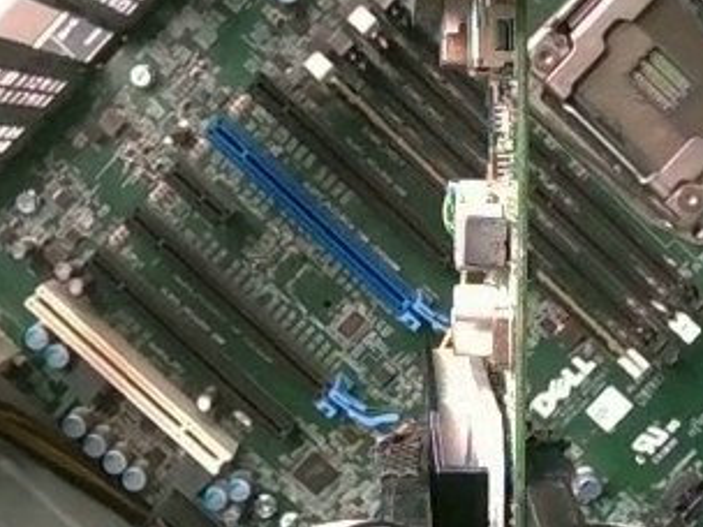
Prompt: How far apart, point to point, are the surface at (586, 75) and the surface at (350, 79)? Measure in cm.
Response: approx. 8.0 cm

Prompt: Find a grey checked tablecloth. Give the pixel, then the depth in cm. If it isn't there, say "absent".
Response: absent

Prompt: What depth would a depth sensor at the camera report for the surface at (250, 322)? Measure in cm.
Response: approx. 31.4 cm

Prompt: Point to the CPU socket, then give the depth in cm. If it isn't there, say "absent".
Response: (678, 79), 30.0 cm

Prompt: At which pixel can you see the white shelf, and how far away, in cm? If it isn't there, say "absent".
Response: absent

